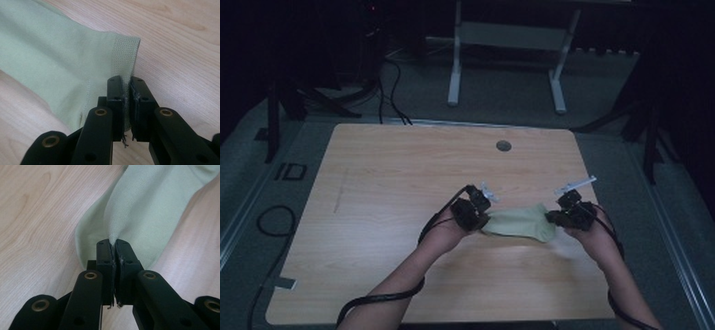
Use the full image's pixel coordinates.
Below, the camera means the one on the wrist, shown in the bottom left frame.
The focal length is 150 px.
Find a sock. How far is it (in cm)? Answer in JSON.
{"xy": [150, 206], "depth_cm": 16.3}
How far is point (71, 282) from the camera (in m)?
0.156
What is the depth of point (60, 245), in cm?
16.8
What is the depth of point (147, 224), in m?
0.161
